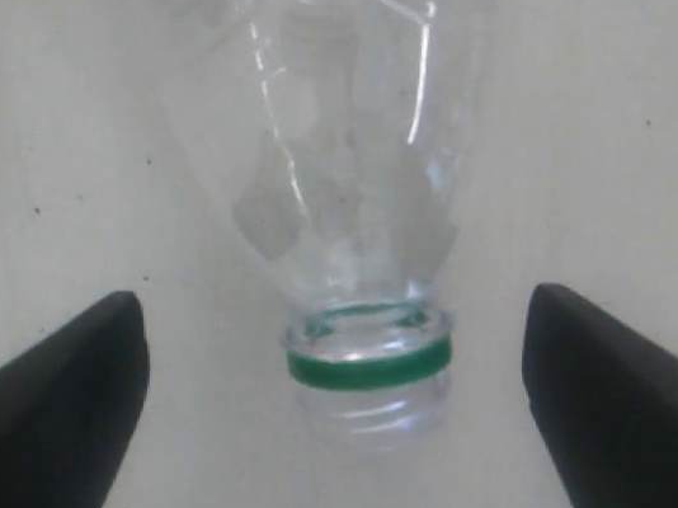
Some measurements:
Input: How far does pixel (236, 114) lie from the point of view of this shot?
1) 69 millimeters
2) 15 millimeters
3) 32 millimeters
4) 148 millimeters
Output: 4) 148 millimeters
Input: Depth to pixel (372, 184), please.
1) 147 millimeters
2) 232 millimeters
Output: 1) 147 millimeters
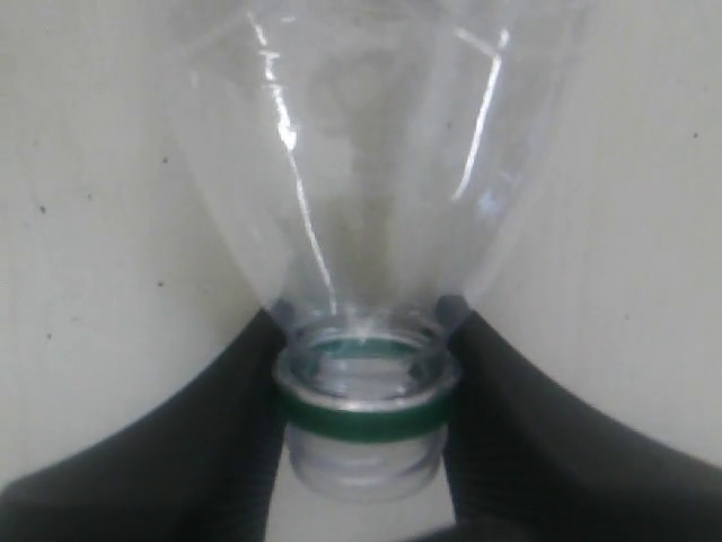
Input: How far does pixel (117, 287) lie from the point of view of this shot?
1) 244 millimeters
2) 130 millimeters
Output: 2) 130 millimeters
Input: Depth to pixel (498, 50), please.
1) 426 millimeters
2) 124 millimeters
3) 791 millimeters
4) 230 millimeters
Output: 2) 124 millimeters
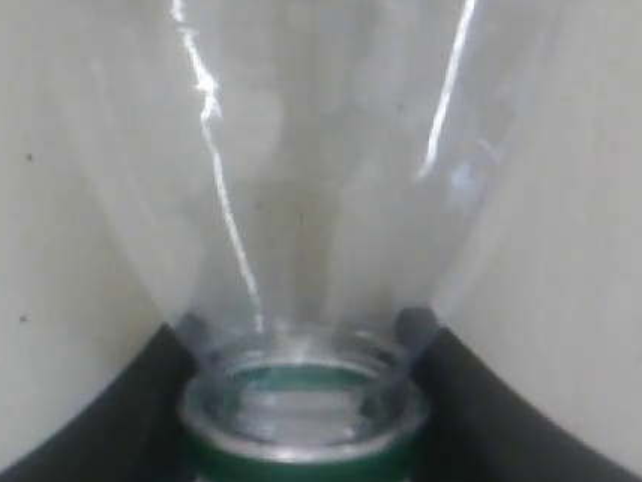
Input: How far does pixel (588, 244) lie from the point of view of this shot?
1) 272 millimeters
2) 569 millimeters
3) 130 millimeters
Output: 3) 130 millimeters
Input: Depth to pixel (143, 277), please.
1) 132 millimeters
2) 63 millimeters
3) 274 millimeters
Output: 1) 132 millimeters
